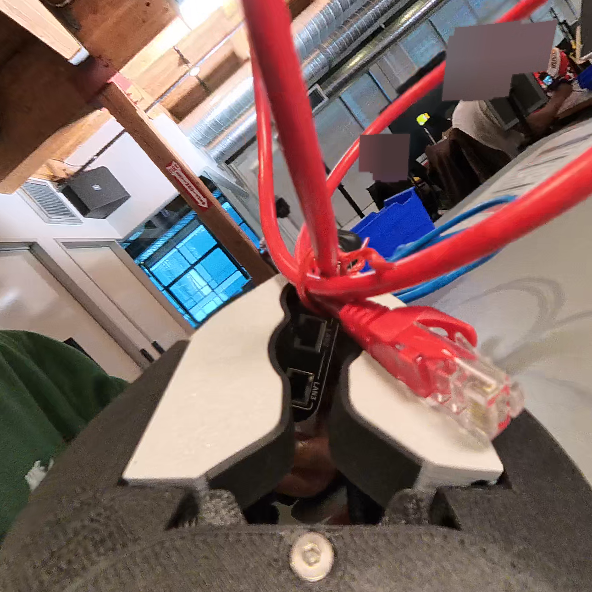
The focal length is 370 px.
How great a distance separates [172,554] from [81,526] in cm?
1.8

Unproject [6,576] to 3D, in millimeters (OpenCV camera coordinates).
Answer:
(-40, 39, 54)

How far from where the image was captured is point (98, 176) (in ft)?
14.15

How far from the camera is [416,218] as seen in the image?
51.7cm

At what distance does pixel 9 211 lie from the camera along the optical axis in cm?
318.3

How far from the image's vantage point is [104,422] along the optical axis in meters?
0.08

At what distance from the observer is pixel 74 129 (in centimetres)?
314.6

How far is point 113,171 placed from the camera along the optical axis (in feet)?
14.72

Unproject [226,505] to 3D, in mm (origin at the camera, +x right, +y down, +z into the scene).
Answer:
(-11, 34, 59)

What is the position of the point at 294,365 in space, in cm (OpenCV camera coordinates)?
(0.0, 2.9, 15.4)

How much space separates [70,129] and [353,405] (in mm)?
3745

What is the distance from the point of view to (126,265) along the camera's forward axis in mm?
4371

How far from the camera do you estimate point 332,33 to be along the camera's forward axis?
15.178ft

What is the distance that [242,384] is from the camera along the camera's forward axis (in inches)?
3.25
